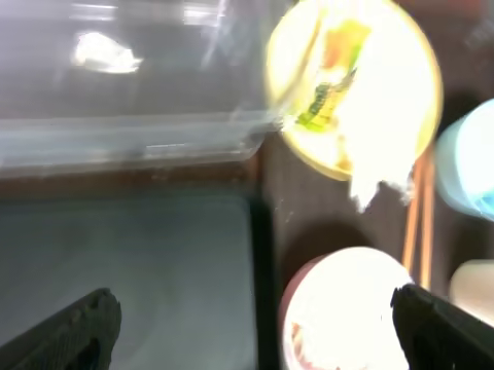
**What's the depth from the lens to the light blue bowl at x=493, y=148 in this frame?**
That's 367 millimetres.

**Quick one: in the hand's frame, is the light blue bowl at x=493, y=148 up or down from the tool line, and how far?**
Move 52 millimetres down.

